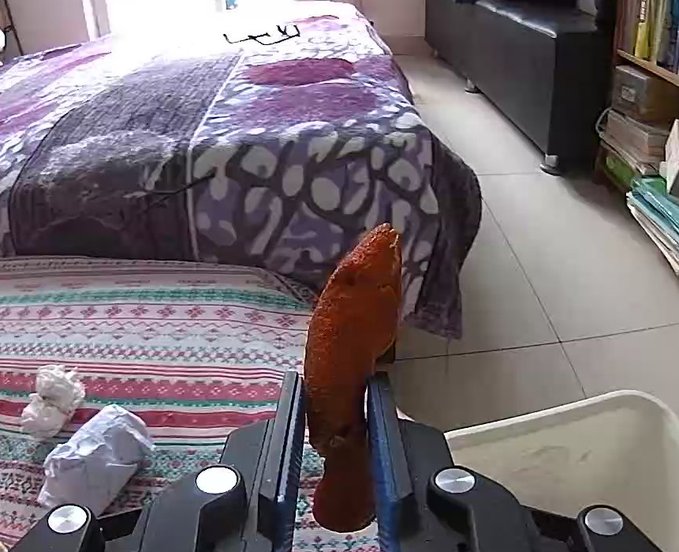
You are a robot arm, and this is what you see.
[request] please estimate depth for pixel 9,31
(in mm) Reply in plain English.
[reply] From where the picture was taken, pixel 9,31 is about 1966 millimeters away.
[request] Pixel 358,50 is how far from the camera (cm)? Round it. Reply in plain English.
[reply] The camera is separated from pixel 358,50 by 85 centimeters.
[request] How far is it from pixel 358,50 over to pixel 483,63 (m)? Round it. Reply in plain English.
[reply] Straight-line distance, pixel 358,50 to pixel 483,63: 0.81 meters.
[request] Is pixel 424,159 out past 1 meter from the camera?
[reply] nope
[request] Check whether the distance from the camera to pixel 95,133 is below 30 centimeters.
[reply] nope
